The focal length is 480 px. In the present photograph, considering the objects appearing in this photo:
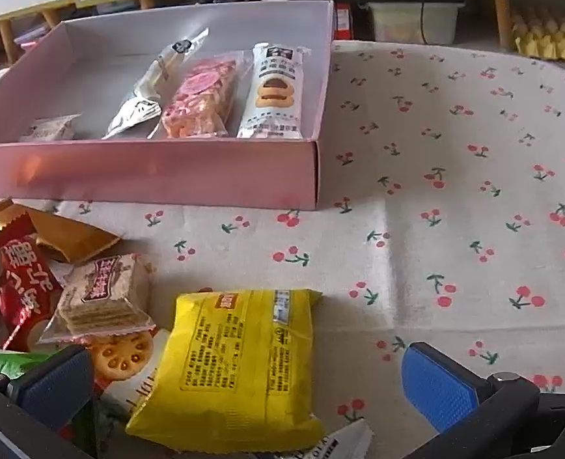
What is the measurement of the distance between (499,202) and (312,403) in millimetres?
150

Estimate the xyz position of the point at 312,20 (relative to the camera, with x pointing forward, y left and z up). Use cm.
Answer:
(36.3, -2.5, 16.7)

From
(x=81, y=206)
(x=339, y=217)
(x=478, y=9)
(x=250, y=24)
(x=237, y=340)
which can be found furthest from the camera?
(x=478, y=9)

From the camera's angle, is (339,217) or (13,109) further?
(13,109)

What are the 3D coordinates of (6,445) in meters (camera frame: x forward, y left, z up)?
(0.061, 0.042, -0.034)

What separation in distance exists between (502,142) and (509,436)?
248 mm

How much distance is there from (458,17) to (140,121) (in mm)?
1039

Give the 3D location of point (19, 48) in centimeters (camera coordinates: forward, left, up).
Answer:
(116.0, 73.6, 51.6)

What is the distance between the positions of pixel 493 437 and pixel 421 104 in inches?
11.09

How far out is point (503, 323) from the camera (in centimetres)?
19.5

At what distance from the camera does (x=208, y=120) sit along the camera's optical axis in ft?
0.911

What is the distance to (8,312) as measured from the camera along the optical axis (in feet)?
0.660

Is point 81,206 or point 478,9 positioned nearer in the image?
point 81,206

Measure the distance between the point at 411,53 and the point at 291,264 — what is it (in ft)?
0.777

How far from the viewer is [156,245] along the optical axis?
24.6cm

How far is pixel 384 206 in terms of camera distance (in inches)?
9.93

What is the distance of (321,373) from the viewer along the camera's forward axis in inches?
7.44

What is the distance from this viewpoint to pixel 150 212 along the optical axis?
265mm

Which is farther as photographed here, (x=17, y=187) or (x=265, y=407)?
(x=17, y=187)

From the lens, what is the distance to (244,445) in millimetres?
141

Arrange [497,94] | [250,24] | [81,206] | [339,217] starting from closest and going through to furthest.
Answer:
[339,217] < [81,206] < [497,94] < [250,24]

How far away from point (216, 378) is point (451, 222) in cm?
15.0

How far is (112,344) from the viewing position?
192mm
